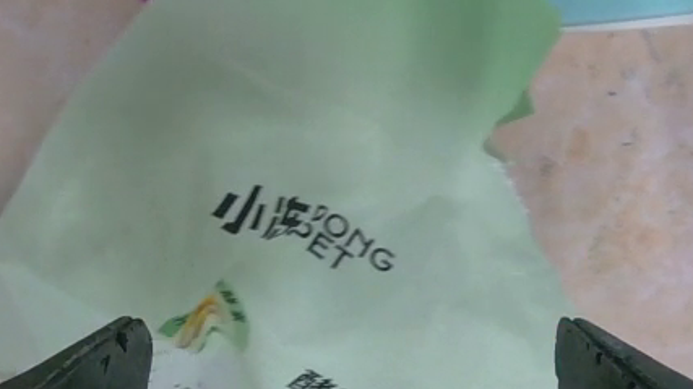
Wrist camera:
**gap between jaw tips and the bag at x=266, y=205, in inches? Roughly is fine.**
2 inches

